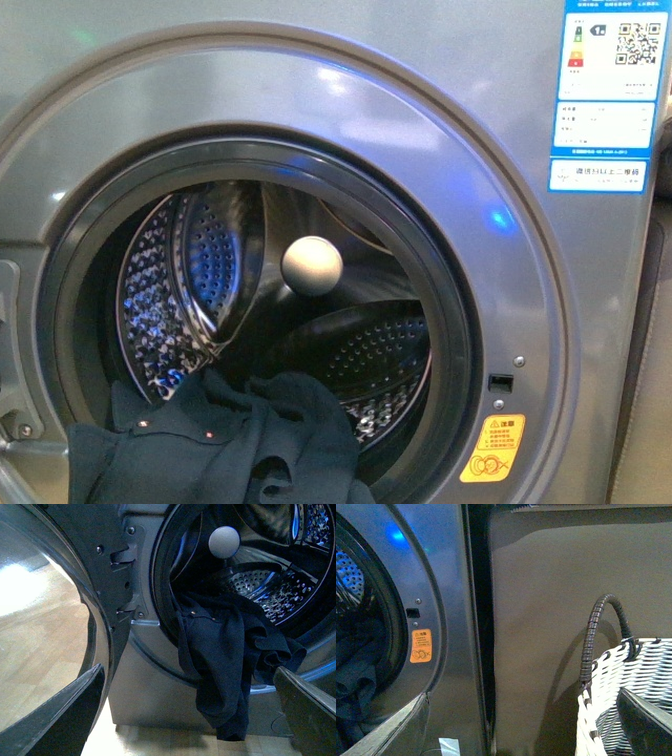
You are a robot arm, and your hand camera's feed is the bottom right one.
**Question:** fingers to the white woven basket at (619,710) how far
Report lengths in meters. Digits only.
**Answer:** 0.045

